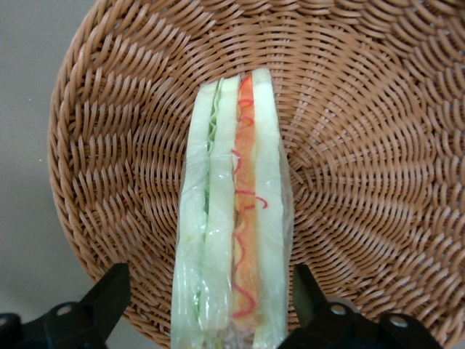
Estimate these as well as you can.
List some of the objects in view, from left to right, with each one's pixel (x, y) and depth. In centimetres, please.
- wrapped sandwich: [230, 286], 11.4 cm
- brown wicker basket: [370, 94], 18.1 cm

